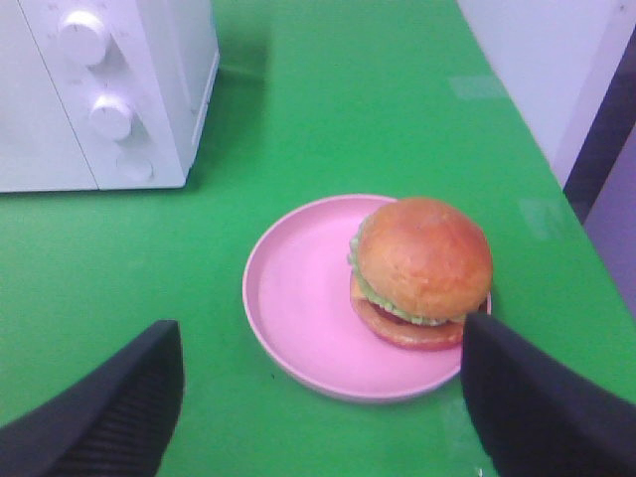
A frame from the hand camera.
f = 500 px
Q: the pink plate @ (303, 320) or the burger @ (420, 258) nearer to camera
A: The nearer one is the burger.
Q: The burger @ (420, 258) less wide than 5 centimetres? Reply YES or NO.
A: NO
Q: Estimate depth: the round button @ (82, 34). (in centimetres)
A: Roughly 39.2 centimetres from the viewpoint.
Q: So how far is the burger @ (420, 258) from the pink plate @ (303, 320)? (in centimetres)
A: roughly 13.0 centimetres
